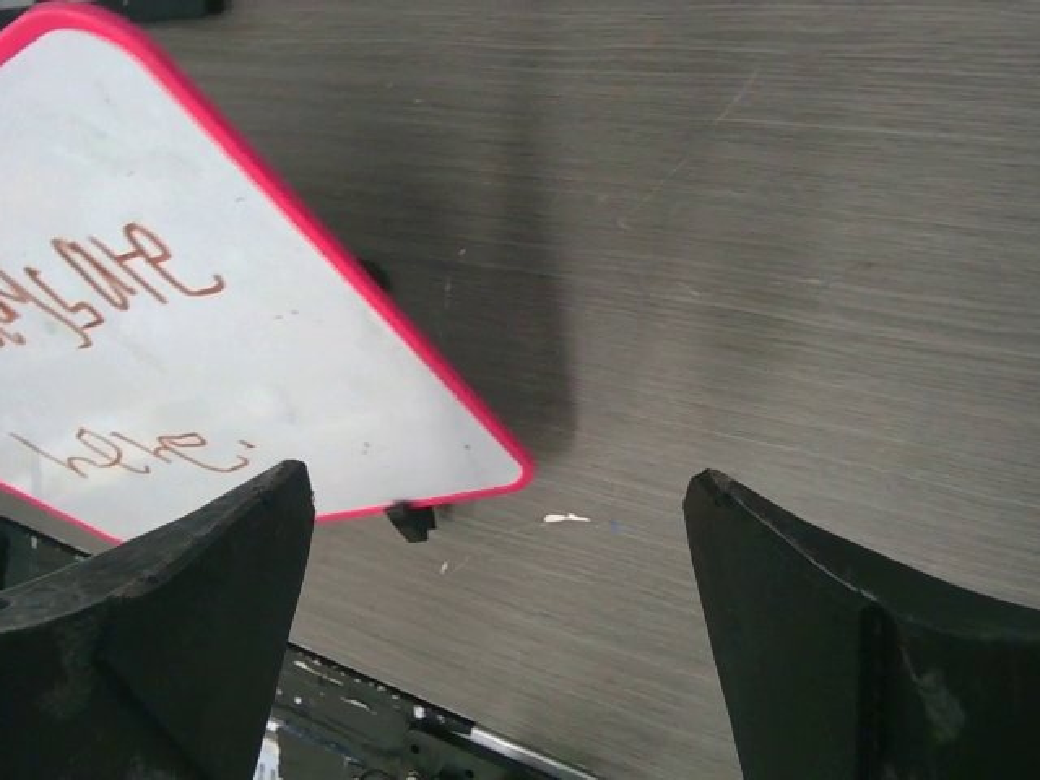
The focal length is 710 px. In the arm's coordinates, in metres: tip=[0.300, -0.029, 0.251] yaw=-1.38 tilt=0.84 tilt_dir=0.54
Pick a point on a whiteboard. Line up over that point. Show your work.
Whiteboard: at (116, 332)
Where the gripper would land: (667, 391)
Offset right in the image ≈ -0.215 m
Offset up in the image ≈ 0.033 m
Image right, in the arm's axes = (cos(yaw), sin(yaw)) = (cos(-1.38), sin(-1.38)) = (0.190, -0.982)
Image up, in the arm's axes = (-sin(yaw), cos(yaw)) = (0.982, 0.190)
Move = offset right × image right + offset up × image up = -0.215 × (0.190, -0.982) + 0.033 × (0.982, 0.190) = (-0.008, 0.217) m
Target = tip + move = (0.300, -0.029) + (-0.008, 0.217) = (0.292, 0.188) m
Distance to move = √((-0.008)² + 0.217²) = 0.217 m
Already lined up (within 0.02 m)? 0.217 ≥ 0.02, so no
